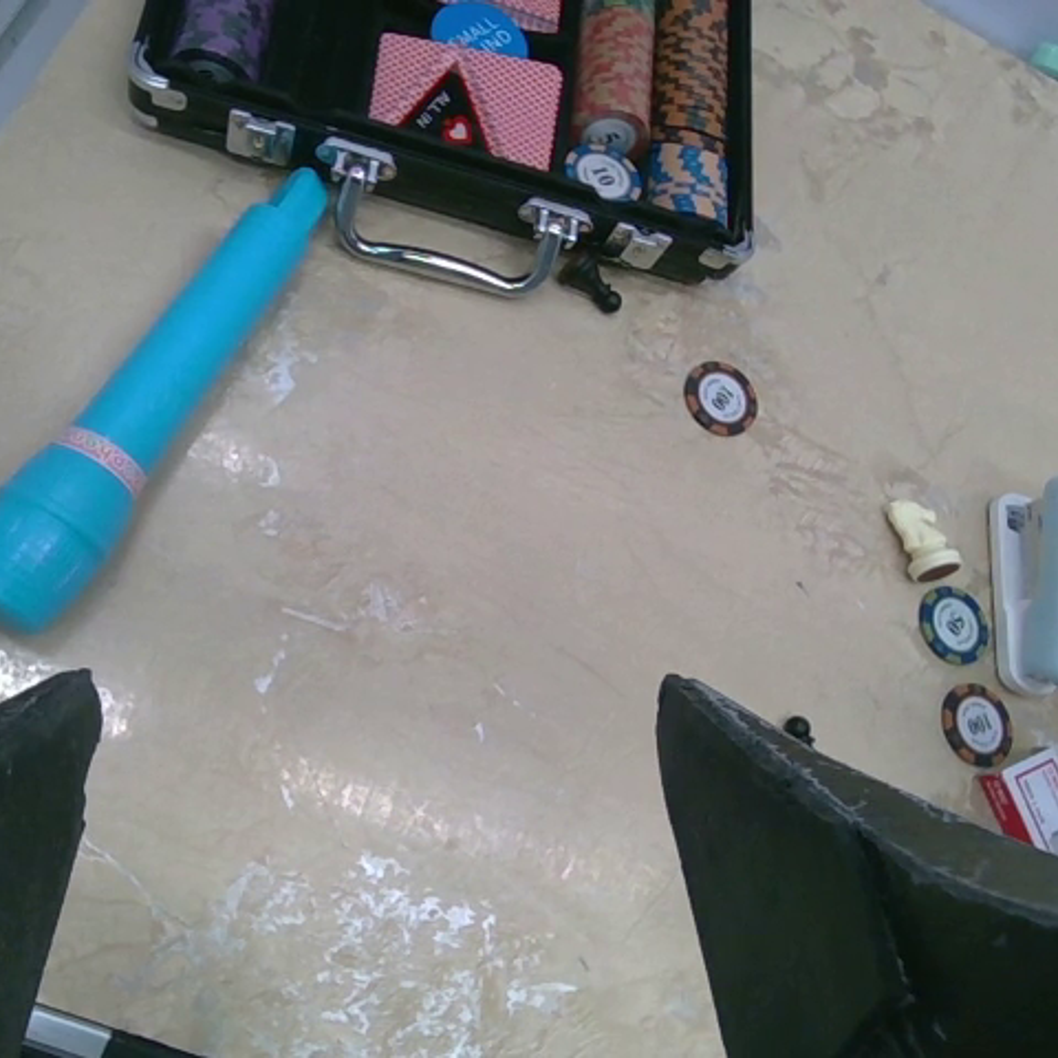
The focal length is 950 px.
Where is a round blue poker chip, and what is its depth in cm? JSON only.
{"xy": [955, 633], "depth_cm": 46.5}
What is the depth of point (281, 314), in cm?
41.8
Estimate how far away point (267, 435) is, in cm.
39.9
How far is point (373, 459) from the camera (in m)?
0.410
